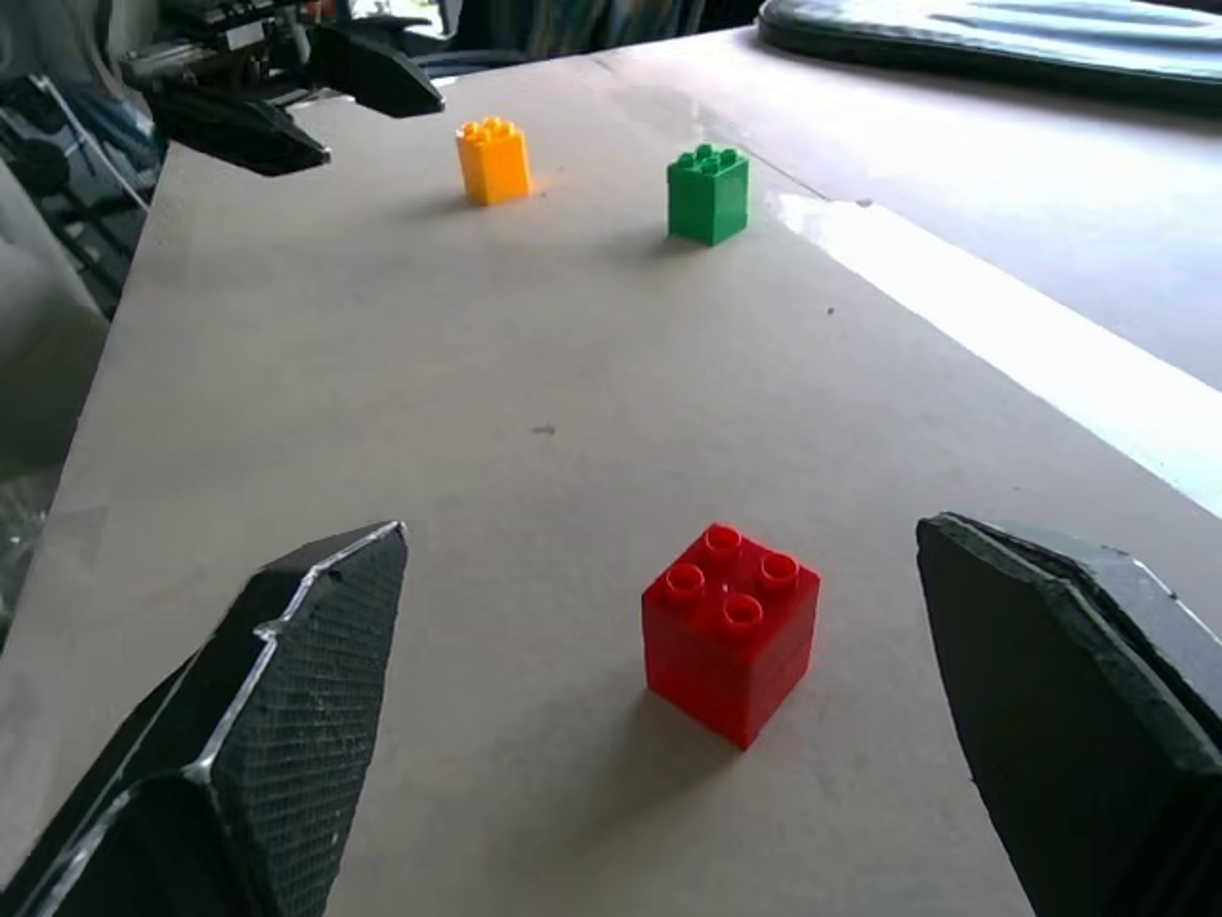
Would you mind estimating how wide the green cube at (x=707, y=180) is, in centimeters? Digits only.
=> 3.9
